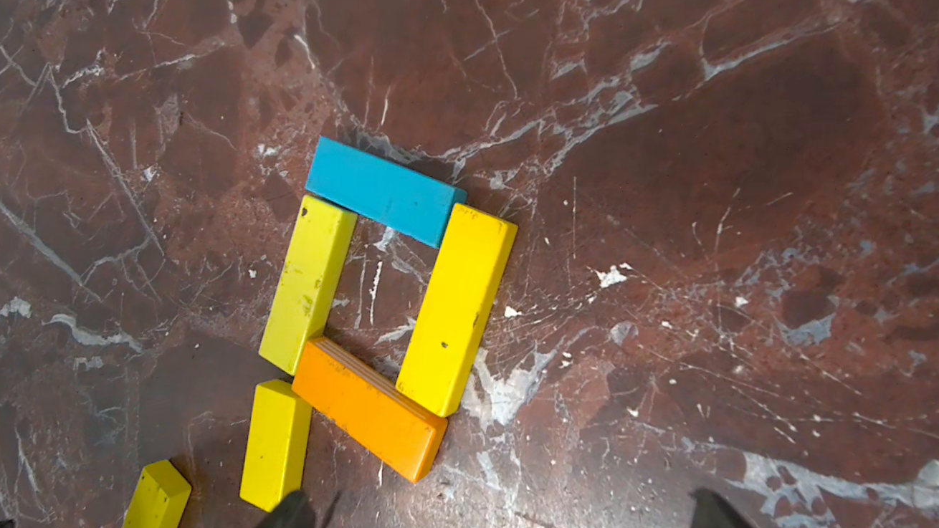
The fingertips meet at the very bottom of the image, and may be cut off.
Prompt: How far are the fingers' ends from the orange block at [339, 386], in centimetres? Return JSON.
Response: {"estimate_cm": 17.8}

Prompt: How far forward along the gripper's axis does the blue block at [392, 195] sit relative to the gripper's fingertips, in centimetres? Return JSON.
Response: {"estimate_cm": 16.5}

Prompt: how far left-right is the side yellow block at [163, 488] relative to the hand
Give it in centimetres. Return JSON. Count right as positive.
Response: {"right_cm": -20.8}

